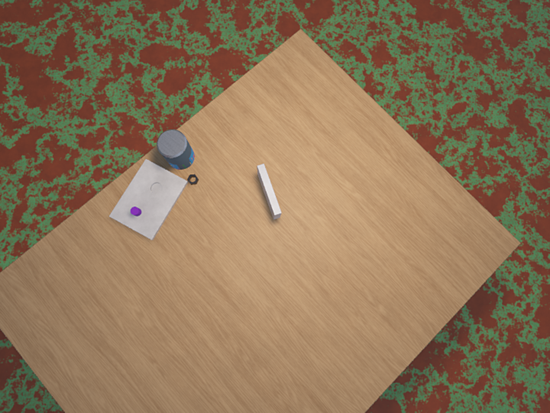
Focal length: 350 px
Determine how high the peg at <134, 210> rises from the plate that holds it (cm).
2.2 centimetres.
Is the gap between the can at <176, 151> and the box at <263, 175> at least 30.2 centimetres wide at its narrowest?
No.
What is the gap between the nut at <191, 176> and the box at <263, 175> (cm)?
16.1 centimetres.
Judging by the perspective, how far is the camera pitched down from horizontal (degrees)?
79°.
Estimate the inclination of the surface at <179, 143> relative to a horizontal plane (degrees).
0°.
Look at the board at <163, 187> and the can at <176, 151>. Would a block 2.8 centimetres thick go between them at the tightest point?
No.
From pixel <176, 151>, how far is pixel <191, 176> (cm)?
10.4 centimetres.
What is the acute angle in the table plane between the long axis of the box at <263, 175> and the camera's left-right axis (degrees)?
71°.
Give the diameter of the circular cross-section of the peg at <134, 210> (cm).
2.2 centimetres.
